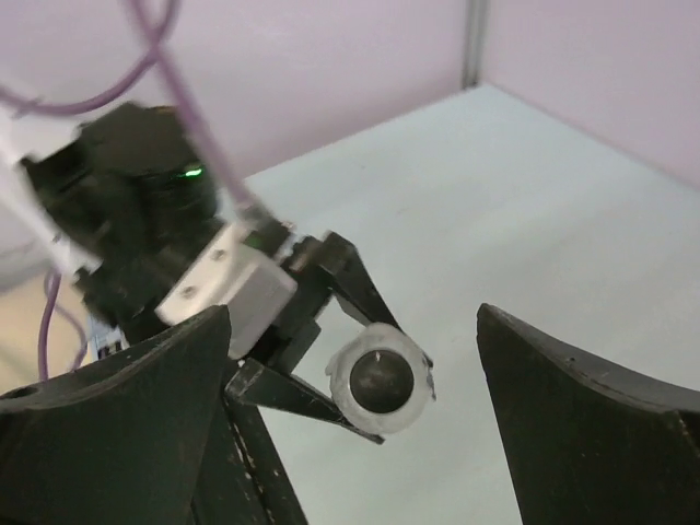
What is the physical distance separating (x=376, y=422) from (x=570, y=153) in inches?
26.31

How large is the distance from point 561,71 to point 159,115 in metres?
0.755

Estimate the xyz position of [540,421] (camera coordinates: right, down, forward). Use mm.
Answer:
(43, 36, 98)

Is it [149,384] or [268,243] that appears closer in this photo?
[149,384]

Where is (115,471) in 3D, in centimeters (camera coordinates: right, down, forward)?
(-4.4, 3.8, 7.8)

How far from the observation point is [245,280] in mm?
169

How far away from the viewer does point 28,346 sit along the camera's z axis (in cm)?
57.1

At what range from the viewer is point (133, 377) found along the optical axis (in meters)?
0.086

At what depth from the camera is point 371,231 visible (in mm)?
644

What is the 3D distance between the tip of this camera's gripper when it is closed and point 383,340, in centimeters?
7.7

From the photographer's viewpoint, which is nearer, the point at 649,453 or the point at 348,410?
the point at 649,453

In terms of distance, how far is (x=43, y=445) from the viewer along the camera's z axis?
2.38 inches

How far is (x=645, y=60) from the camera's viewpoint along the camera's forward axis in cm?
62.6

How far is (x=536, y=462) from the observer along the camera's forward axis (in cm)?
10.1

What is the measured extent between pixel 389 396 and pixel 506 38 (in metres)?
0.846

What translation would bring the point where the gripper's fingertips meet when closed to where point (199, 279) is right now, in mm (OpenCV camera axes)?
(-61, -11, 23)

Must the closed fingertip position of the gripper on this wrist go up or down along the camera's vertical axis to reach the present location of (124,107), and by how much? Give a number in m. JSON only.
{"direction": "up", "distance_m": 0.103}

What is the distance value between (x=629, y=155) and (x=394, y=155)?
38.8cm

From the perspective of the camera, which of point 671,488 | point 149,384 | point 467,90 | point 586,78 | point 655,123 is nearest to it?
point 671,488

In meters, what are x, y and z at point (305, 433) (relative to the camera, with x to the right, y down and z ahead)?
(-0.052, 0.179, 0.453)

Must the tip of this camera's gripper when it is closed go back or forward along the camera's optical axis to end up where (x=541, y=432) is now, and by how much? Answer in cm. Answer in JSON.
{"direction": "back", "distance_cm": 5.2}

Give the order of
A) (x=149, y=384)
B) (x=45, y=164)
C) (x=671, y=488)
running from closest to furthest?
(x=671, y=488), (x=149, y=384), (x=45, y=164)

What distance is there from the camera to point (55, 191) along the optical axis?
263 mm

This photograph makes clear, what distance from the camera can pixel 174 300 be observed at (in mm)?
174

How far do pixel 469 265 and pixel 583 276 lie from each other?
0.469ft

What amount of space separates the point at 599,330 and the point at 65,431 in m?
0.541

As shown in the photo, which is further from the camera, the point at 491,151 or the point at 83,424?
the point at 491,151
